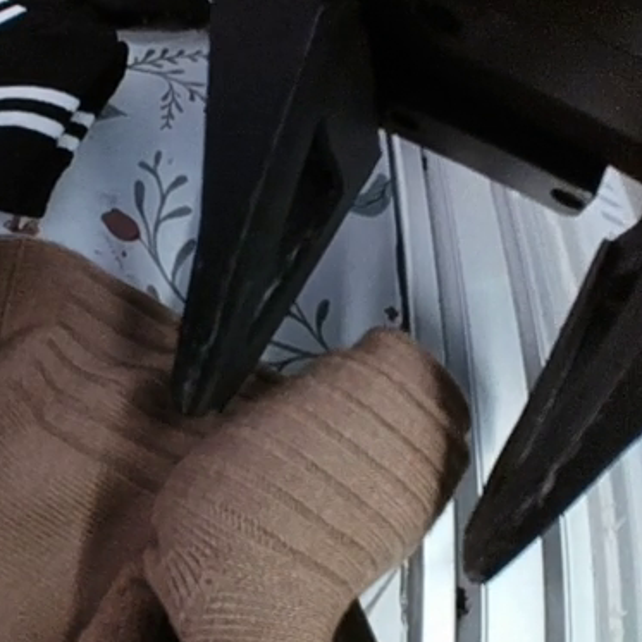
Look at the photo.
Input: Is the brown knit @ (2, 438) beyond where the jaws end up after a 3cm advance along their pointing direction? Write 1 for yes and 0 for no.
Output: 0
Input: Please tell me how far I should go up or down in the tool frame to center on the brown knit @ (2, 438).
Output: 2.2cm up.
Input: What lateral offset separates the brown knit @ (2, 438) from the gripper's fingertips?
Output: 4.9cm left.
